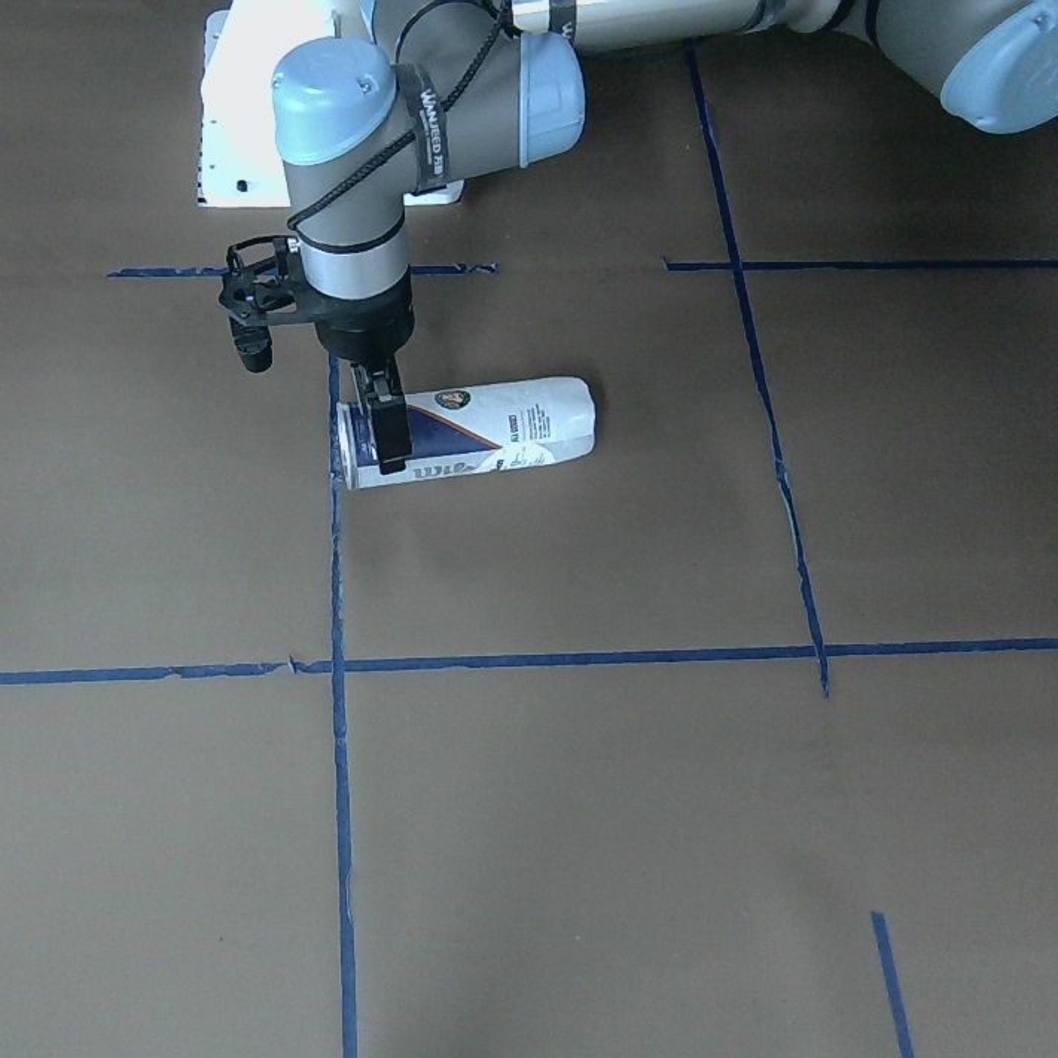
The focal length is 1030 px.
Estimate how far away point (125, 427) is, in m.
0.917
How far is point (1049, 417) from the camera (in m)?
0.967
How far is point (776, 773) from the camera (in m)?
0.814
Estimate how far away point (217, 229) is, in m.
1.011
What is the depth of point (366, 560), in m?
0.876
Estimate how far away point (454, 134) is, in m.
0.632
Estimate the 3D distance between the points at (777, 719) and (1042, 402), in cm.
42.8
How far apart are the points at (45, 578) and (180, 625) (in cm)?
12.0
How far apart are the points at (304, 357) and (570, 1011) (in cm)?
59.3
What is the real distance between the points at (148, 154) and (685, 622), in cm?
70.8
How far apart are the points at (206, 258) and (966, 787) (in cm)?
81.4
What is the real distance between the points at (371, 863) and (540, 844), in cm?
13.0
